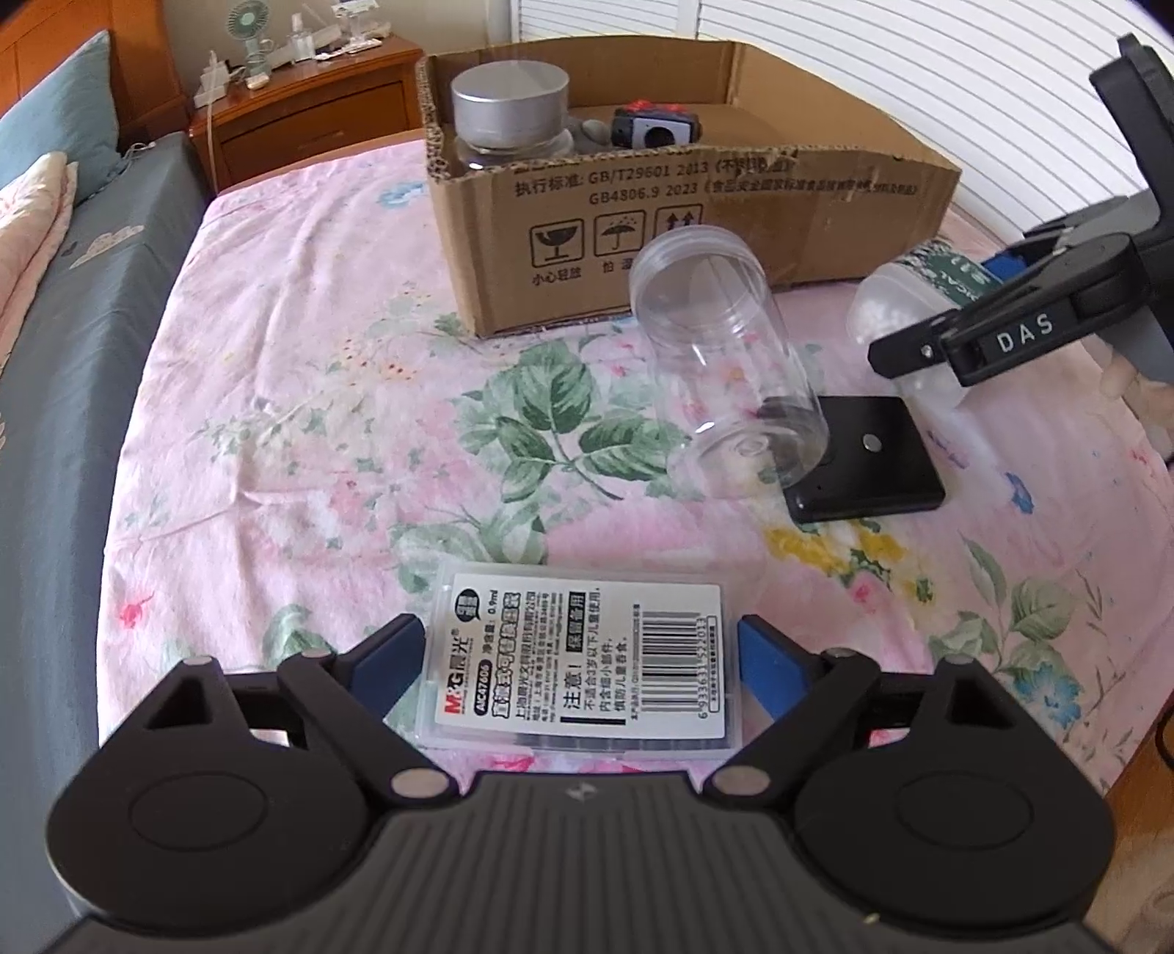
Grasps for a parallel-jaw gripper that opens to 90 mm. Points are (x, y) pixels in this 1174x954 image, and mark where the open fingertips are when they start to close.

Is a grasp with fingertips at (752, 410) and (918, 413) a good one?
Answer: No

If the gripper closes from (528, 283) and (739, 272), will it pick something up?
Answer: No

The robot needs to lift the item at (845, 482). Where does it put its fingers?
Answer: [[617, 410], [820, 384]]

